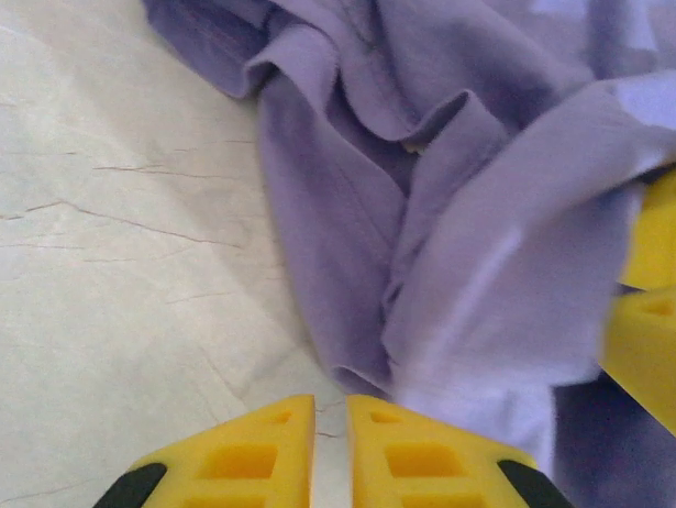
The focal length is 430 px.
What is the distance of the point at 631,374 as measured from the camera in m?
0.091

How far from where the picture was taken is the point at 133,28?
16.0 cm

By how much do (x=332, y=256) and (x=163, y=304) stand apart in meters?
0.060

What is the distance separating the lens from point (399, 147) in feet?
0.549

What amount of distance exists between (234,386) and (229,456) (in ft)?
0.241

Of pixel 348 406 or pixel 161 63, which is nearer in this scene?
pixel 348 406

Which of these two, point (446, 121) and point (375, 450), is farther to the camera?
point (446, 121)

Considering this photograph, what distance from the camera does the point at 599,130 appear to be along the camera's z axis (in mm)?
112

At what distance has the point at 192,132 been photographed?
15.9cm

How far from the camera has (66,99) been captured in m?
0.145

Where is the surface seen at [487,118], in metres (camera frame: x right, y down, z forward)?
(0.051, -0.046, 0.147)

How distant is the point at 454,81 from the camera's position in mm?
156

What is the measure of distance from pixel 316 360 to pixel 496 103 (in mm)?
113

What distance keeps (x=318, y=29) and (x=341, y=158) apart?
4.3 centimetres

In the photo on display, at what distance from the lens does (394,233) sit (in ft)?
0.526

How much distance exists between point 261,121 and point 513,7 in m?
0.105

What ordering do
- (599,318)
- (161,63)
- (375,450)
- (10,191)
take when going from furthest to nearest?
(161,63) → (10,191) → (599,318) → (375,450)

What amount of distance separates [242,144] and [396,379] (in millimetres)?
102

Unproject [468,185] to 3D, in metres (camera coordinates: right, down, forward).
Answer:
(0.038, -0.020, 0.127)

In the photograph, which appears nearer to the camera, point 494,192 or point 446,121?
point 494,192

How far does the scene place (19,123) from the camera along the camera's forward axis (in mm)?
137

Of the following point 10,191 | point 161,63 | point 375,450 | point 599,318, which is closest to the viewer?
point 375,450

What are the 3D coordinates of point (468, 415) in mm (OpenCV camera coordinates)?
(37, 45, 121)
